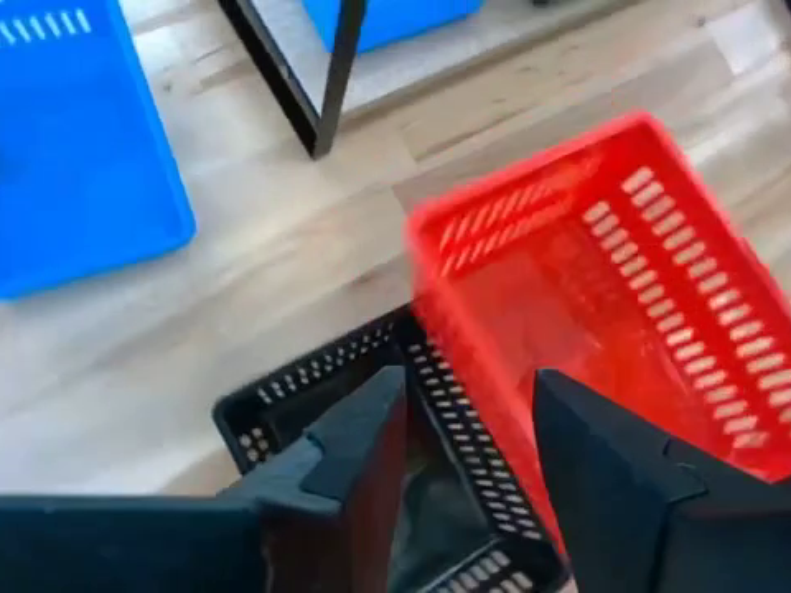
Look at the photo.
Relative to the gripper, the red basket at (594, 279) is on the right.
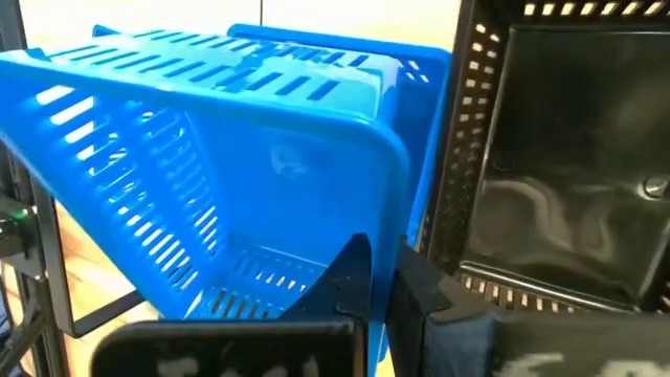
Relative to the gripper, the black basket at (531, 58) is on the right.
